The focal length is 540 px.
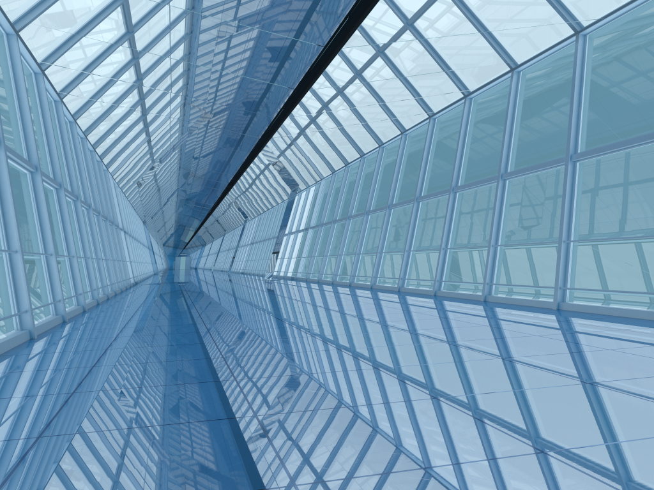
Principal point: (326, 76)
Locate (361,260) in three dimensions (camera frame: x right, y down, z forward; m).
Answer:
(2.07, 10.96, 32.18)

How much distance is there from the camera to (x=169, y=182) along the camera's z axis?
72.9ft

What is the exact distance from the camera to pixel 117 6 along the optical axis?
7386 millimetres

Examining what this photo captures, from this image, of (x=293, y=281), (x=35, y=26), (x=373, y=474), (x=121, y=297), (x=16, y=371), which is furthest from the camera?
(x=293, y=281)

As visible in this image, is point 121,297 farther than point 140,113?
Yes

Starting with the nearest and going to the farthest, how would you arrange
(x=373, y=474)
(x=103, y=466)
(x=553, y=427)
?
1. (x=373, y=474)
2. (x=103, y=466)
3. (x=553, y=427)

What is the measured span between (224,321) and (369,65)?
4289 millimetres

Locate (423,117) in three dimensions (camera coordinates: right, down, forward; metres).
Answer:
(2.64, 1.13, 14.85)

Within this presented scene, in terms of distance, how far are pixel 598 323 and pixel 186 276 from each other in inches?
1359

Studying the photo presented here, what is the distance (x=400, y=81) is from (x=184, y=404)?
7680 mm

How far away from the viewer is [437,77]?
10.6 meters

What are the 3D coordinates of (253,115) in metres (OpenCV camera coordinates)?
(-1.53, 0.80, 11.20)

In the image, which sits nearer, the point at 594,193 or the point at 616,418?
the point at 616,418

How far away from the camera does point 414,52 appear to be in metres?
8.53

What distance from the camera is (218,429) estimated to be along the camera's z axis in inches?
101

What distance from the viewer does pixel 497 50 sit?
31.3 feet

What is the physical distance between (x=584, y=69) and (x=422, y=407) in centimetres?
776

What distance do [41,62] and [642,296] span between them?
47.9 meters

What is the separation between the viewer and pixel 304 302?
10519mm

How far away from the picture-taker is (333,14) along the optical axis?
659cm

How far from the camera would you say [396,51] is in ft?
27.2

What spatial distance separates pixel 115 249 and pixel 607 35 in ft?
158

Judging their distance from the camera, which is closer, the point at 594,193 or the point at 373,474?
the point at 373,474
